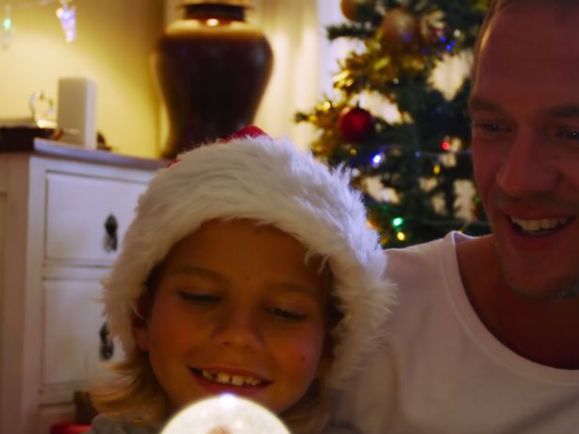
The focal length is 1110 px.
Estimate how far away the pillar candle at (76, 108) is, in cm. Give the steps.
Edge pixels: (77, 76), (77, 145)
Physical size ≈ 17.7 cm
Apparent size = 145 - 76 = 69 px
Distance = focal length * physical size / apparent size = 1110 * 17.7 / 69 = 284.7 cm
